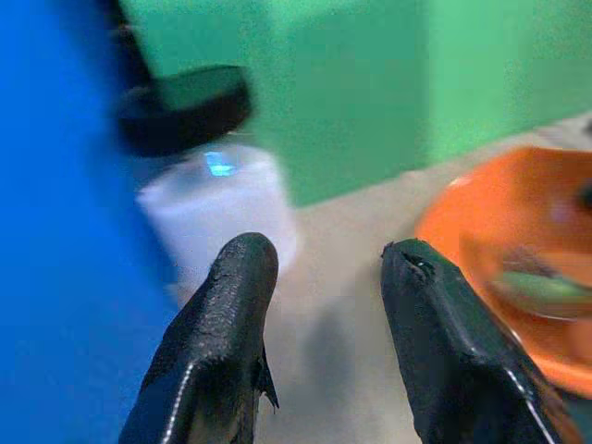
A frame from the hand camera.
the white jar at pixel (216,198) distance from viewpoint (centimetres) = 24.5
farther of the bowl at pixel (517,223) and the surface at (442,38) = surface at (442,38)
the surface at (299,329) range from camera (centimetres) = 26.6
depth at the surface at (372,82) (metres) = 0.331
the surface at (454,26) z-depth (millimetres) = 322
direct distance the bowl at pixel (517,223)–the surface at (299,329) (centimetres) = 16.9
